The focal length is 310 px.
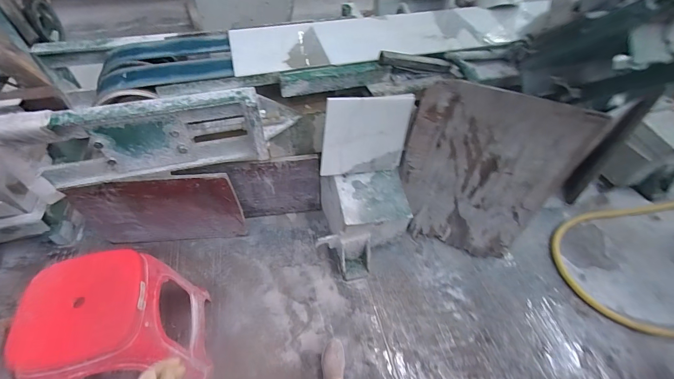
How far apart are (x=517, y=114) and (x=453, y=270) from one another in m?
0.727

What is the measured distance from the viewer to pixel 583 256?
1.443 meters

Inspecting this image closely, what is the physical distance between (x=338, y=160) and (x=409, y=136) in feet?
0.969

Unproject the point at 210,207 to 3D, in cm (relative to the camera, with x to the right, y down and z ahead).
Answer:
(-53.2, 7.7, 129.8)

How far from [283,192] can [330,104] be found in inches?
21.55

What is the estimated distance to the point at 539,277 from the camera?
55.04 inches

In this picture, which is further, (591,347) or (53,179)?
(591,347)

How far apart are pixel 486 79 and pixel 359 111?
0.481m

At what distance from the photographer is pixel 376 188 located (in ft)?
3.937

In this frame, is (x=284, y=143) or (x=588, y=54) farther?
(x=284, y=143)

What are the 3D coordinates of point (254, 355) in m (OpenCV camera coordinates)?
(-0.299, 0.606, 1.125)

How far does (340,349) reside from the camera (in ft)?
3.595

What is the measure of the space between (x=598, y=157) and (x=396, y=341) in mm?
1248

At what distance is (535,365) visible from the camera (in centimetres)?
118.9

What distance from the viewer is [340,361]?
108.2 centimetres

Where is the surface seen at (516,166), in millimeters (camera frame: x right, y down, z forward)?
(627, -80, 1077)

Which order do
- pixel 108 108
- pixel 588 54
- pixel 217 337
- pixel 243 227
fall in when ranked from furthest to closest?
pixel 243 227 > pixel 217 337 > pixel 108 108 > pixel 588 54

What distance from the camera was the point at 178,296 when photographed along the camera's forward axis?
4.102ft

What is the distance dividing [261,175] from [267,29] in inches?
21.87

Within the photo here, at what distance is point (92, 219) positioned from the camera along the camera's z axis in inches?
50.76

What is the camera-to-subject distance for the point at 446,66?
3.424ft

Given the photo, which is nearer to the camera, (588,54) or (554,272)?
(588,54)

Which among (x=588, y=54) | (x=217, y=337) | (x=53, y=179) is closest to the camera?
(x=588, y=54)
